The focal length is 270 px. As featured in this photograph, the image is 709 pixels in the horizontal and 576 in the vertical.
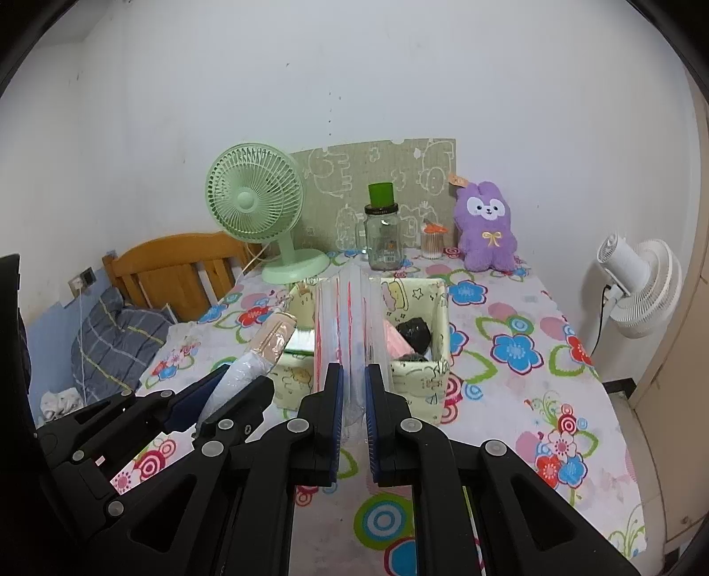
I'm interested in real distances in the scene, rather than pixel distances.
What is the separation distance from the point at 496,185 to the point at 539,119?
227mm

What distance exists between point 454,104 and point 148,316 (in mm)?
1218

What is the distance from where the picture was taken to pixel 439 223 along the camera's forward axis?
0.648 metres

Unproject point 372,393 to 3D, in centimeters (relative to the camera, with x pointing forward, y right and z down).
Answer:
(9.8, 0.7, 3.3)

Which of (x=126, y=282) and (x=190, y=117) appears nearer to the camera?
(x=190, y=117)

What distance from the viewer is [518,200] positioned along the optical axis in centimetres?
56.6

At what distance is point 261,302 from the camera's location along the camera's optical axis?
54.3 centimetres

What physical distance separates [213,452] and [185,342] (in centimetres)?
48.3

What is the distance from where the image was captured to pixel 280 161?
1.447 feet

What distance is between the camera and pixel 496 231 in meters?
0.505

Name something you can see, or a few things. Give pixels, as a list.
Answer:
- white fan (638, 284)

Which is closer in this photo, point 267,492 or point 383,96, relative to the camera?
point 267,492

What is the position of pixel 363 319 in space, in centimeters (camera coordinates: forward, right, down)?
(14.4, 0.6, 0.8)

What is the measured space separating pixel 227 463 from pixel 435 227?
58.9 centimetres

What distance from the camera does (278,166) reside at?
0.445 meters

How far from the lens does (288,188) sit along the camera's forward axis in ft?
1.536

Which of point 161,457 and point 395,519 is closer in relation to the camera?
point 395,519

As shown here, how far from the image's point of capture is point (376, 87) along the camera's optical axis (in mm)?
492
